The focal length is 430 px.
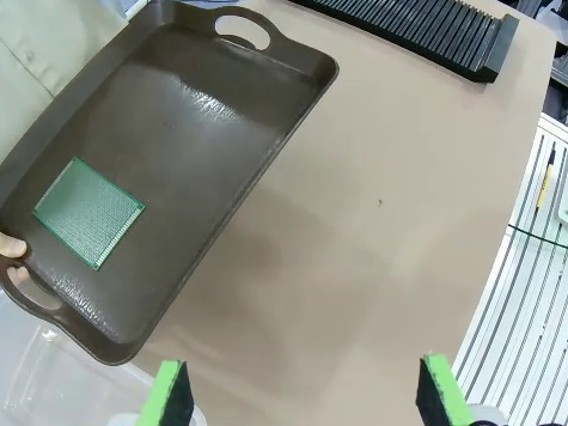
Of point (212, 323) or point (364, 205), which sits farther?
point (364, 205)

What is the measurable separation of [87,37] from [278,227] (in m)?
0.399

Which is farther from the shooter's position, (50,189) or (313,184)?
(313,184)

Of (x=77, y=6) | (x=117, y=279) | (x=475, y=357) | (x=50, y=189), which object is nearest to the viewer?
(x=117, y=279)

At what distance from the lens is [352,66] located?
2.262ft

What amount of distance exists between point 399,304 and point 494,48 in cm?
47.0

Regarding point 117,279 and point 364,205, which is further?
point 364,205

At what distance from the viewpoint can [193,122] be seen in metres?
0.506

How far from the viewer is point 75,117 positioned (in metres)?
0.525

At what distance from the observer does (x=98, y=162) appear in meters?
0.498

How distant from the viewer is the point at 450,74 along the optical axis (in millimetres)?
683

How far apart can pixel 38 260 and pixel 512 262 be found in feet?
2.427

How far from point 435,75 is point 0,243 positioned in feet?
2.292

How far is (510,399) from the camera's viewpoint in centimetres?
60.1

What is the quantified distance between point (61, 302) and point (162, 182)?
180mm

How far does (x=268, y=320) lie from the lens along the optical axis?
0.536 meters

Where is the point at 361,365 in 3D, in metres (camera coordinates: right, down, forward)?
(0.096, 0.190, 0.510)

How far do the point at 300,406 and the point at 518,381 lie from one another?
394 mm

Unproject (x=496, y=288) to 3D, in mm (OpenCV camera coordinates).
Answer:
(368, 129, 677)

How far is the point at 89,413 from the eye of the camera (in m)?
0.492

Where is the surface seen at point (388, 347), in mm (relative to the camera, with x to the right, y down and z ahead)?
(131, 170, 518)

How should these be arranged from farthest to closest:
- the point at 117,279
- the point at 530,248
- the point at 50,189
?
the point at 530,248 → the point at 50,189 → the point at 117,279

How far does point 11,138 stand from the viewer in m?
0.515
